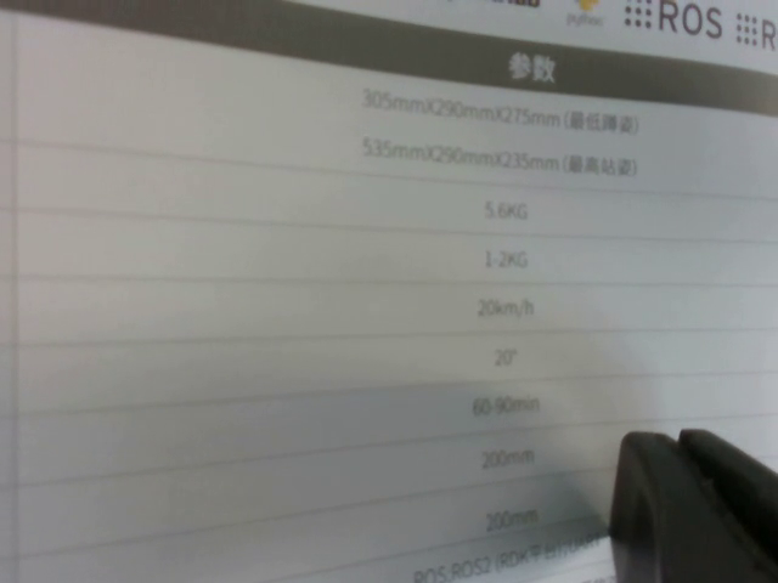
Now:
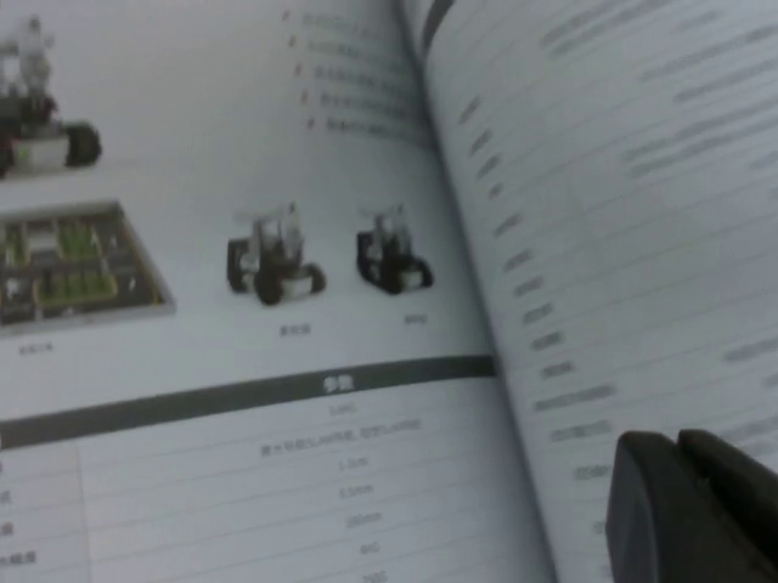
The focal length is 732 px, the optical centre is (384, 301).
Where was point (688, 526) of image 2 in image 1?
on the gripper
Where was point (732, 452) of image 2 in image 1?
on the gripper
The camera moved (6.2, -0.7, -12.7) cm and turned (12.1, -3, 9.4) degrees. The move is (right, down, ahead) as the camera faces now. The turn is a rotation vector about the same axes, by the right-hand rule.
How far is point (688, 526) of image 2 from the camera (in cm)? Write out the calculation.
In image 1: it moves with the camera, so can't triangulate
Depth by eye ≈ 8.2 cm
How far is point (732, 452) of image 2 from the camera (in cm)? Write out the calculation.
In image 1: it moves with the camera, so can't triangulate
Depth by eye ≈ 10.2 cm
